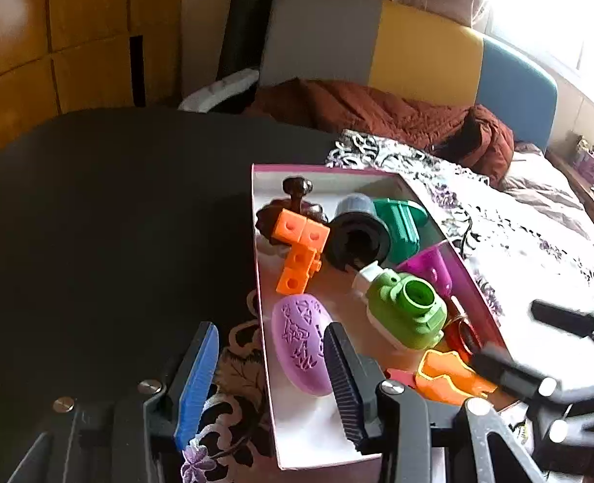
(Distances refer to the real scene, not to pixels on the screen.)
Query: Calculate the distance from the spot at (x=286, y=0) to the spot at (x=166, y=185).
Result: The distance from the spot at (x=286, y=0) to the spot at (x=166, y=185) is 35.5in.
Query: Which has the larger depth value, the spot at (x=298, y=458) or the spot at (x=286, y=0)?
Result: Looking at the spot at (x=298, y=458) and the spot at (x=286, y=0), the one further back is the spot at (x=286, y=0).
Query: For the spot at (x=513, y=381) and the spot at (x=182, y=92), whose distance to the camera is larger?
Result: Between the spot at (x=182, y=92) and the spot at (x=513, y=381), the one that lies farther from the camera is the spot at (x=182, y=92).
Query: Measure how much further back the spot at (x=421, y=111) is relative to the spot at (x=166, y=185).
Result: From the viewpoint, the spot at (x=421, y=111) is farther than the spot at (x=166, y=185) by approximately 16.5in.
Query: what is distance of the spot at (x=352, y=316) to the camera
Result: Relative to the camera, the spot at (x=352, y=316) sits at a depth of 8.9in.
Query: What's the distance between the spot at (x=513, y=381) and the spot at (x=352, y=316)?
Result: The spot at (x=352, y=316) lies at a distance from the spot at (x=513, y=381) of about 5.5in.
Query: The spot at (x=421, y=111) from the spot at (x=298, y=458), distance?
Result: The spot at (x=421, y=111) and the spot at (x=298, y=458) are 33.8in apart.
